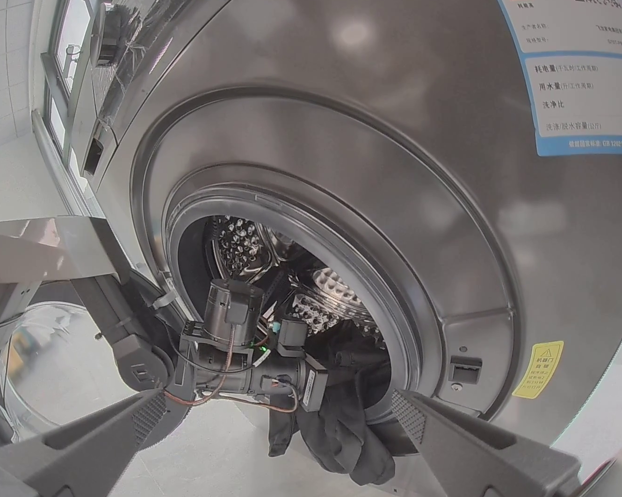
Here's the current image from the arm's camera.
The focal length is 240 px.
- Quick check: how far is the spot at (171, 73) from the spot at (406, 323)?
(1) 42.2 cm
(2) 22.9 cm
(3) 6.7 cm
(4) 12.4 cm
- 2
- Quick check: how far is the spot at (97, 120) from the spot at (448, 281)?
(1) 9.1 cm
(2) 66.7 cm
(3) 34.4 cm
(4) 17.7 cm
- 3
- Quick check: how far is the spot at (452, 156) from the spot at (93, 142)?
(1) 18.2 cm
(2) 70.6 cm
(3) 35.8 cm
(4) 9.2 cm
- 3
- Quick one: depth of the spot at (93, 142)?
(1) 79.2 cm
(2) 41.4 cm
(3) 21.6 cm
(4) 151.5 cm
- 3
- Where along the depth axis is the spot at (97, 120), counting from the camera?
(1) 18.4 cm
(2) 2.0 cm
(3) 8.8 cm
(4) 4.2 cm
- 1
